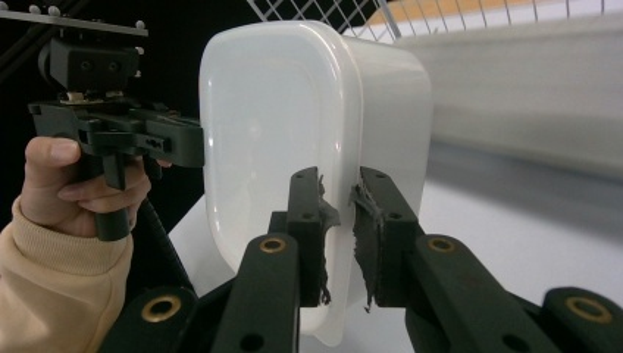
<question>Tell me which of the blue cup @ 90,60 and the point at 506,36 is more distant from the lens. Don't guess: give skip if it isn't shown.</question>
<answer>skip</answer>
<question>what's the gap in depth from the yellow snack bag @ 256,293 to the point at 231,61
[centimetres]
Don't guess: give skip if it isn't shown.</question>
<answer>skip</answer>
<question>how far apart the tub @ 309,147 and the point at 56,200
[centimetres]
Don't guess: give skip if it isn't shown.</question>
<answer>22.2</answer>
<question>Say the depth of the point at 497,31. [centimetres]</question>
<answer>33.6</answer>
